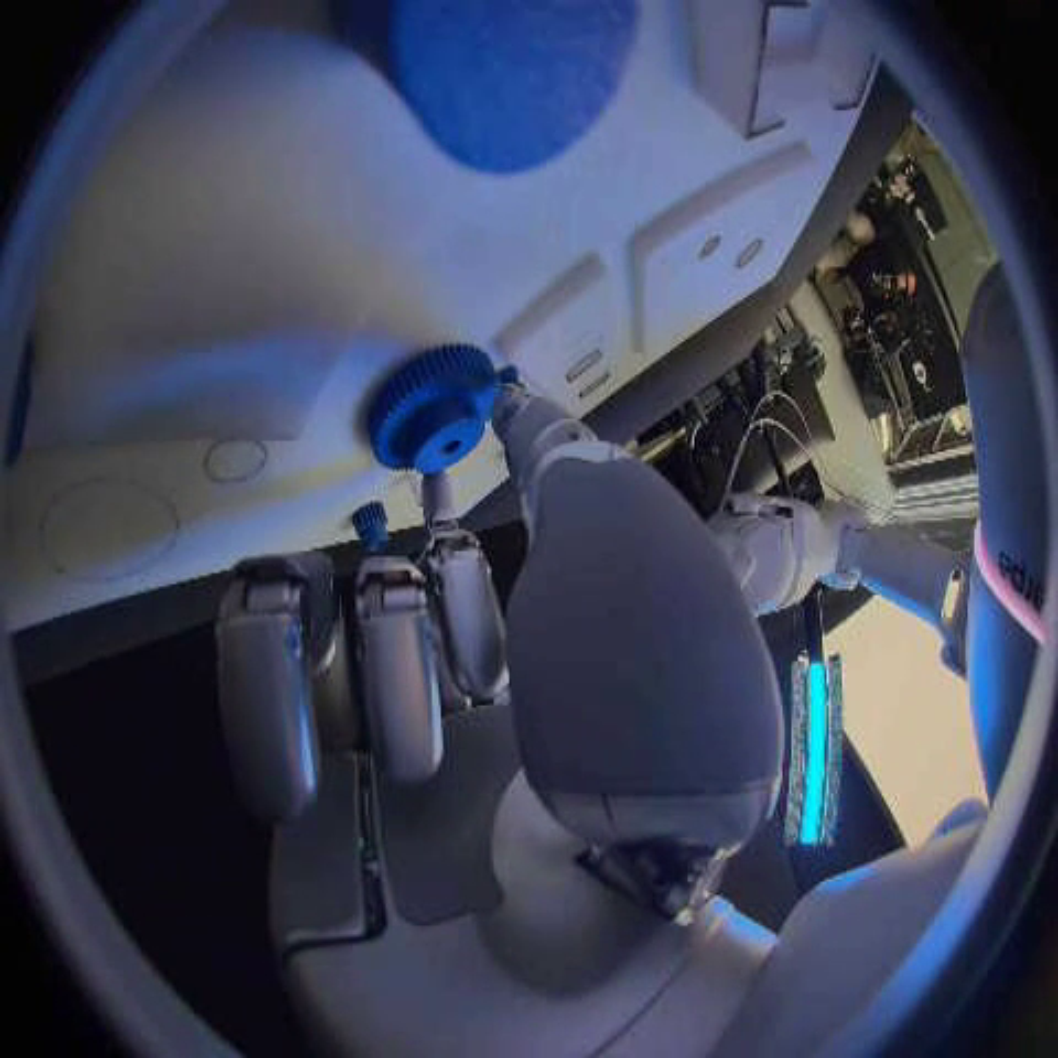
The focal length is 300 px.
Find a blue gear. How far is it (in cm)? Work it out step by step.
Pixel: (435, 408)
Endpoints: (381, 463), (487, 357)
Span in pixels = sqrt((487 - 381)^2 + (463 - 357)^2) = 150 px
True span ≈ 5.7 cm
Depth = focal length * true span / span in pixels = 300 * 5.7 / 150 = 11.4 cm
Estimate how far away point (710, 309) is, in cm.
17.6
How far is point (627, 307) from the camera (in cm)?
13.7
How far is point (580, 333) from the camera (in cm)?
12.9
